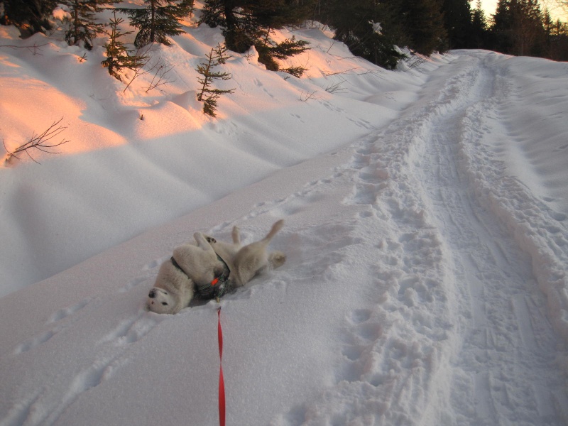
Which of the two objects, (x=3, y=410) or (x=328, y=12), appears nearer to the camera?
(x=3, y=410)

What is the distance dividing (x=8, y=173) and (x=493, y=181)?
670 centimetres

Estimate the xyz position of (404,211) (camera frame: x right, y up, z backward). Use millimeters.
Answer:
(1484, 13, -4152)

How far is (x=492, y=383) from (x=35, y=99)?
711 cm

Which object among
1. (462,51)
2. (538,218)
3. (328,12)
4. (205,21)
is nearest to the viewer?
(538,218)

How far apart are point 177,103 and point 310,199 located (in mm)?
4293

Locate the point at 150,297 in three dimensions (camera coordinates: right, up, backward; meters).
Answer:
(-1.08, -0.69, -2.73)

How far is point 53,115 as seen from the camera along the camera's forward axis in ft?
18.1

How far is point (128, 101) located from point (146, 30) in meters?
3.05

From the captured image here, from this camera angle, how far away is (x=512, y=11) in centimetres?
3778

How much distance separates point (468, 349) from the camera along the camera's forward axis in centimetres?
234

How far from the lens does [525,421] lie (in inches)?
74.0

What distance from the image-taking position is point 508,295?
283cm

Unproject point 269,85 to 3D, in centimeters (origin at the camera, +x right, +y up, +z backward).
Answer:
(-44, 385, -1017)

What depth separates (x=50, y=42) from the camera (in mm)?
6961

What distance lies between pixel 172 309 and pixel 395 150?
512 cm

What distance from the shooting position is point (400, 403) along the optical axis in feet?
6.20

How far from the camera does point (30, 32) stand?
7.15m

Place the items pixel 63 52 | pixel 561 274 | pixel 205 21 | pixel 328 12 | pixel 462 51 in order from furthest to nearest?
pixel 462 51 → pixel 328 12 → pixel 205 21 → pixel 63 52 → pixel 561 274

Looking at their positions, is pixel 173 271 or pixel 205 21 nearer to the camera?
pixel 173 271

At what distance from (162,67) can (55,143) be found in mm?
3914

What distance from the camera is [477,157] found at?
5723 mm
